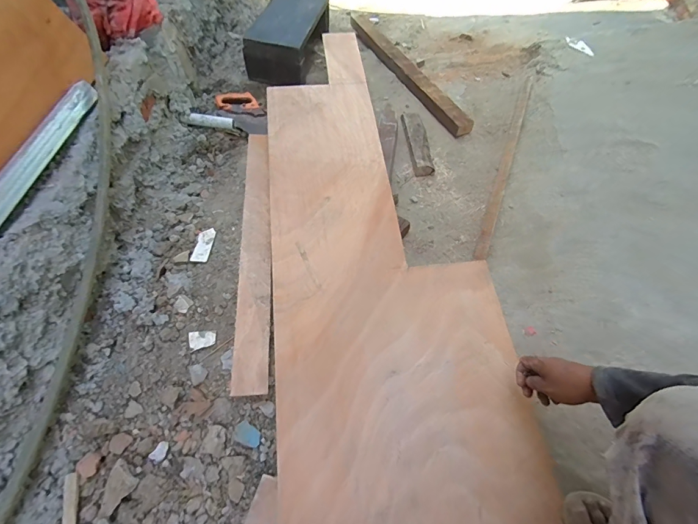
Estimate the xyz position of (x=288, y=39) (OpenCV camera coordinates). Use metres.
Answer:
(-0.210, -0.776, 1.226)

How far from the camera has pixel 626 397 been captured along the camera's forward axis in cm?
46.6

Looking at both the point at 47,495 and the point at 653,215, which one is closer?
the point at 47,495

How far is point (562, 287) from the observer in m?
0.814

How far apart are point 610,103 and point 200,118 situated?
4.212ft

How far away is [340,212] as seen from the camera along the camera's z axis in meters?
0.865

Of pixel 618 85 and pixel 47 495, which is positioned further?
pixel 618 85

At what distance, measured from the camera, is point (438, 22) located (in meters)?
1.654

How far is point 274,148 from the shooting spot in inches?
37.49

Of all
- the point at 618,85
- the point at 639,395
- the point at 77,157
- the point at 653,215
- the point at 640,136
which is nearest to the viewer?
the point at 639,395

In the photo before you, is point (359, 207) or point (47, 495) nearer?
point (47, 495)

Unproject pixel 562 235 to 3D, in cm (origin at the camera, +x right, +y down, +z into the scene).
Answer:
(53.2, -6.6, 87.4)

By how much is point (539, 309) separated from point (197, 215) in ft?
2.815

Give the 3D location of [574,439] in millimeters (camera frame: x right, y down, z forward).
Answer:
(431, 338, 671)

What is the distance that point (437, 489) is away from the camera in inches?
24.30

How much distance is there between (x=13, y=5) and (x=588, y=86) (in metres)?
1.534

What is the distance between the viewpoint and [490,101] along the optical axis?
1.202 meters

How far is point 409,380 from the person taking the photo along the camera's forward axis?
0.688 meters

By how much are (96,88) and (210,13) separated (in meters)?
0.775

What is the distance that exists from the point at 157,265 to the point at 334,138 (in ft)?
1.850

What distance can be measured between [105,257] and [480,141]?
3.519 ft

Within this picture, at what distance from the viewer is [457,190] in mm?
1018

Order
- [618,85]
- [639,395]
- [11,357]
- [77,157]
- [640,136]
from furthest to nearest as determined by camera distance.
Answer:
[618,85] → [640,136] → [77,157] → [11,357] → [639,395]
